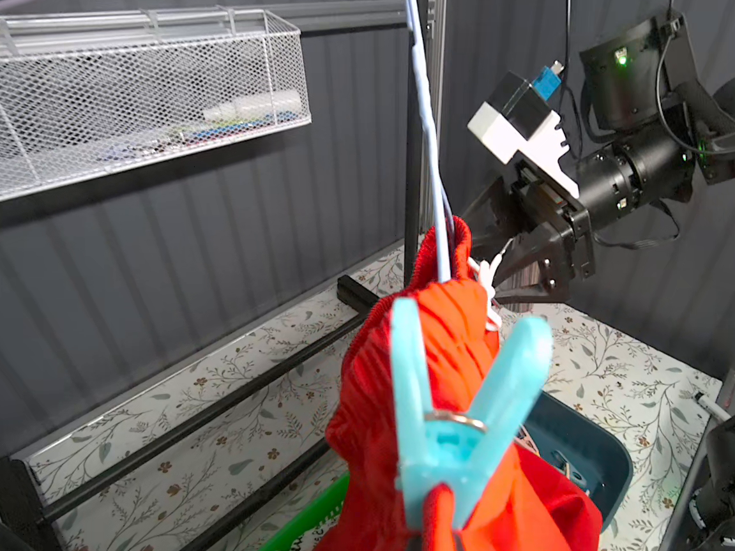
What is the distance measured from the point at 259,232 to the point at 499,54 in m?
0.541

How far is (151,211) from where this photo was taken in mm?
683

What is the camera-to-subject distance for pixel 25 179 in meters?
0.467

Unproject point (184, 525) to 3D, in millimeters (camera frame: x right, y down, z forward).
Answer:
(-221, 291, 550)

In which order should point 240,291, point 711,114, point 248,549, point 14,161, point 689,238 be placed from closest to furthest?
point 711,114, point 14,161, point 248,549, point 689,238, point 240,291

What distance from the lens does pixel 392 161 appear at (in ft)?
3.212

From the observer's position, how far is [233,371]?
749 mm

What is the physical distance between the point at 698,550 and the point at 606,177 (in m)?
0.454

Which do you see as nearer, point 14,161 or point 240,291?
point 14,161

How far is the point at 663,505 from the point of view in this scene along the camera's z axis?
0.507 m

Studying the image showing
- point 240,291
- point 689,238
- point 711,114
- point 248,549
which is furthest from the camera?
point 240,291

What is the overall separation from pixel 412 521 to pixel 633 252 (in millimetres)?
825

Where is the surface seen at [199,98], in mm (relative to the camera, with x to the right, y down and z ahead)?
(-197, -198, 580)

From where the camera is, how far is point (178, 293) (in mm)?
757

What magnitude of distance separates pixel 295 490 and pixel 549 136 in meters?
0.508

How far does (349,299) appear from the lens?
0.865 meters

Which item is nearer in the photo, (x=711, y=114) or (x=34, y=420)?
(x=711, y=114)

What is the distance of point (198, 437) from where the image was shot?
0.653 metres

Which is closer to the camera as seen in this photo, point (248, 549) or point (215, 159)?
point (248, 549)

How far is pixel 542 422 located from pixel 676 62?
0.474 metres

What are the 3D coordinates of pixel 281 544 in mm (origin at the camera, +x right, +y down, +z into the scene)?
(-83, 253, 429)

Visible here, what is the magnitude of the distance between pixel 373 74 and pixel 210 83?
1.231 ft

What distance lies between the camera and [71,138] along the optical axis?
19.08 inches
